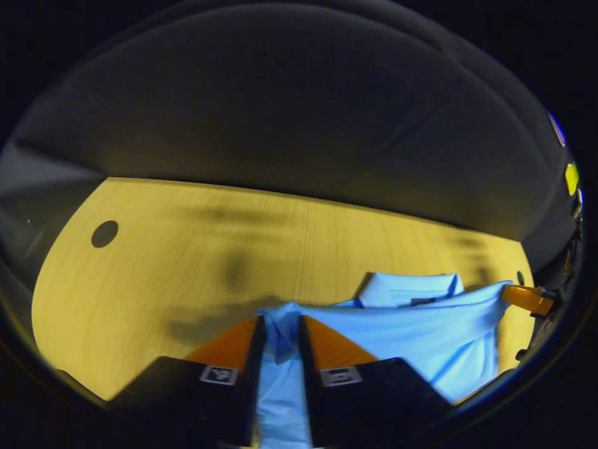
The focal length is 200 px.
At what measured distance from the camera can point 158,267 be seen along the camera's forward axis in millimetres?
182

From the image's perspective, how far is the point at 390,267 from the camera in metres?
0.23

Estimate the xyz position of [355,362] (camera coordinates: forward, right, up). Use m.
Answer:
(0.068, 0.028, -0.071)

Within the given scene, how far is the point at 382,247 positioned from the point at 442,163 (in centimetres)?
14.6

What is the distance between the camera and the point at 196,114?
0.14 m

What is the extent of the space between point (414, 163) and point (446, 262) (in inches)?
7.73

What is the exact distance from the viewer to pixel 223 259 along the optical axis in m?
0.21

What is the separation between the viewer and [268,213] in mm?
262

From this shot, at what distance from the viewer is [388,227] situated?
27.6 cm

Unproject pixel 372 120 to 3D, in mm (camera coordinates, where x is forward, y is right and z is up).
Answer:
(129, 59, 93)

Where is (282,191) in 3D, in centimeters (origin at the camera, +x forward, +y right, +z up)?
(27.1, -2.2, 5.1)

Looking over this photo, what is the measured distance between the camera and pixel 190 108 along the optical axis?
5.09 inches

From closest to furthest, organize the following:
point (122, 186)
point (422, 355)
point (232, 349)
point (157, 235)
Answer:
point (232, 349), point (422, 355), point (157, 235), point (122, 186)

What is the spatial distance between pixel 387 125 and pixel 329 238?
0.543 feet

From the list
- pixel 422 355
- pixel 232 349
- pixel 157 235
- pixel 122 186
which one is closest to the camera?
pixel 232 349

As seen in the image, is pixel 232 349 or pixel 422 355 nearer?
pixel 232 349

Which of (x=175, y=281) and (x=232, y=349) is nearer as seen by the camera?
(x=232, y=349)

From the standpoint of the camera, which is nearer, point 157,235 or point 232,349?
point 232,349

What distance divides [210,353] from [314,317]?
114mm

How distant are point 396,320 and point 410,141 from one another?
7.65 inches

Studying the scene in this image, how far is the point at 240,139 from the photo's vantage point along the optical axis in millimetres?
171

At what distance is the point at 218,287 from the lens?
0.19 meters

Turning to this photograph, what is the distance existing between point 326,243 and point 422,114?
0.19m
